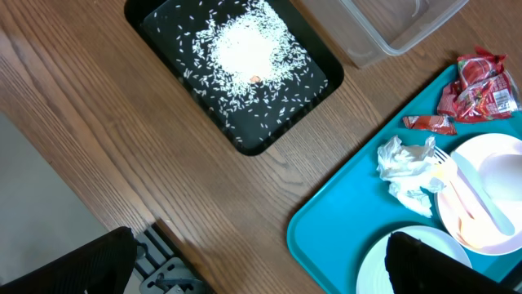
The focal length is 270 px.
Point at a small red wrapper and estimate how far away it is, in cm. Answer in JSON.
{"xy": [435, 123], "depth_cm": 39.2}
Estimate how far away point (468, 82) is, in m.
0.389
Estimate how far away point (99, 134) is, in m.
0.378
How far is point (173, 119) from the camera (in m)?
0.386
